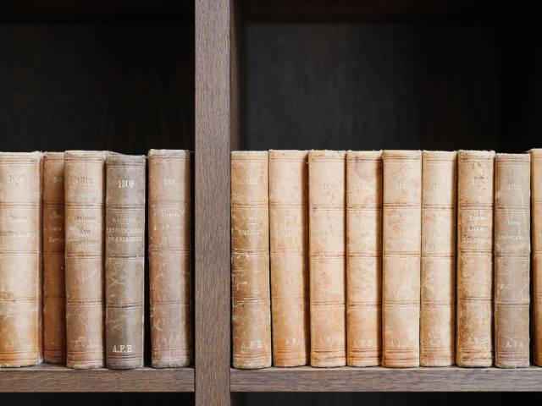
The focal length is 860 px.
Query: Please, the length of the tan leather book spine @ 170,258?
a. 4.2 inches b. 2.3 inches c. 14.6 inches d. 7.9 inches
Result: d
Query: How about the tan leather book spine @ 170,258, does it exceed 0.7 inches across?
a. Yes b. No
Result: a
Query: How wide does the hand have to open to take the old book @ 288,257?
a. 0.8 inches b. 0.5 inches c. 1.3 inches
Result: c
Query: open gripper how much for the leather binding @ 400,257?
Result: 1.3 inches.
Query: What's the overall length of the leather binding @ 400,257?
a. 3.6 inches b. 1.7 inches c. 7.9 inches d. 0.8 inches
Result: c
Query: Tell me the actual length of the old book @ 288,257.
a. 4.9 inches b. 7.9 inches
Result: b
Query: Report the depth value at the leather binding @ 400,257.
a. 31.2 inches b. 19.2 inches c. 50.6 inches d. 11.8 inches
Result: a
